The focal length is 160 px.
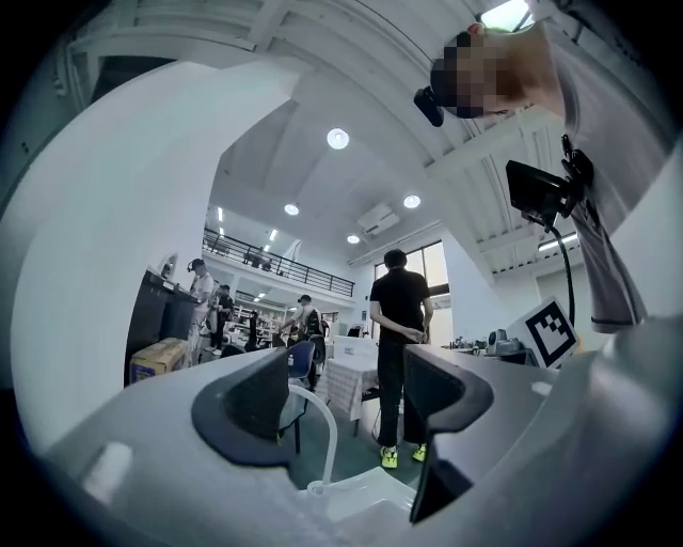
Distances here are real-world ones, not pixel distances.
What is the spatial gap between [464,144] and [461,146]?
0.124ft

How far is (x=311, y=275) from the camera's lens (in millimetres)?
6945

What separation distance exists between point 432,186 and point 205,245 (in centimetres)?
669.5

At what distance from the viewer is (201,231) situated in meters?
2.584

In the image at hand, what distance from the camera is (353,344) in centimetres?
164.4

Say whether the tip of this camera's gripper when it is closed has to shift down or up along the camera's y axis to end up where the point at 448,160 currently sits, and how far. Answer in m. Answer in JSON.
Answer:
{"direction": "up", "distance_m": 1.120}

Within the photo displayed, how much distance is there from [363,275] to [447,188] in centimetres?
613.4

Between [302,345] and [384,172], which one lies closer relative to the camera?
[302,345]

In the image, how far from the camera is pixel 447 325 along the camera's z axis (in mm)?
4390

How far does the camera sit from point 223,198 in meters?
5.095

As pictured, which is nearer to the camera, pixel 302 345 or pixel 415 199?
pixel 302 345

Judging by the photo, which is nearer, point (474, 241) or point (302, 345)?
point (302, 345)

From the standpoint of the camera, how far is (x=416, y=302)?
46.32 inches

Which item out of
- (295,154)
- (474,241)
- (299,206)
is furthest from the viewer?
(299,206)

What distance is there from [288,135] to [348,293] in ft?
21.262

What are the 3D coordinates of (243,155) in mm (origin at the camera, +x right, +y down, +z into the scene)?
(-3299, -3764, 4120)

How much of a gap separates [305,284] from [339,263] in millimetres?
2355

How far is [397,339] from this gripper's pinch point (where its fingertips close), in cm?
114.3

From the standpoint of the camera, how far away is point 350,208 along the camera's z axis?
5.886 m

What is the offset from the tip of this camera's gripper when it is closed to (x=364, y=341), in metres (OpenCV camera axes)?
(0.205, 0.705, 1.508)

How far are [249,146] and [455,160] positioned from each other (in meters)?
5.649

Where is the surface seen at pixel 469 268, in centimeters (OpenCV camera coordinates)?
(366.5, -3.7, 405.4)

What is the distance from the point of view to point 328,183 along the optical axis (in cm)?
502.6

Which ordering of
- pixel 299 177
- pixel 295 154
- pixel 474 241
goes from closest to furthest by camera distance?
pixel 474 241, pixel 295 154, pixel 299 177

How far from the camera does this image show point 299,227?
6824mm

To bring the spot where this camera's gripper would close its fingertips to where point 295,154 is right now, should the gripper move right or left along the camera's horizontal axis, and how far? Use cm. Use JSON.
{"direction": "left", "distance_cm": 153.2}

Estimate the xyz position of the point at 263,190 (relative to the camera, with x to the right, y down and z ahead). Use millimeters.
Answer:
(-3111, -3037, 5425)
